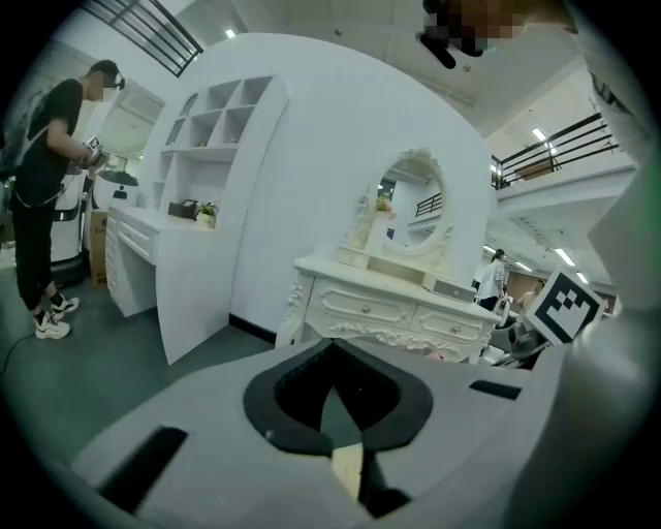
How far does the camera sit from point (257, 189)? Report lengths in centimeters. about 96.2 centimeters
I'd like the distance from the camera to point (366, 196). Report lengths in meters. about 0.863 meters
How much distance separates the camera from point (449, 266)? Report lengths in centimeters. about 86.3 centimeters
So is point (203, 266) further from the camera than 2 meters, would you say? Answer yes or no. no
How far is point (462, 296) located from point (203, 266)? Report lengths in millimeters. about 1350 millimeters
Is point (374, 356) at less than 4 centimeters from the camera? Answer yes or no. no
